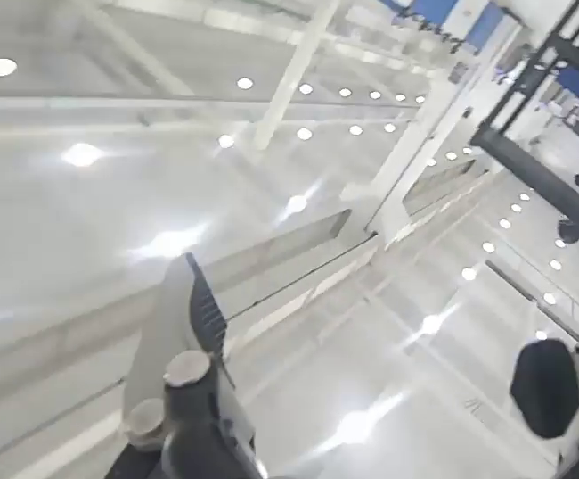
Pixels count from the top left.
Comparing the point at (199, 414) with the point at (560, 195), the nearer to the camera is the point at (199, 414).
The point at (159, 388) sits 10 centimetres from the camera.
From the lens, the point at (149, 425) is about 10 centimetres away.
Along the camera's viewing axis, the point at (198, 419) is 9 centimetres out.
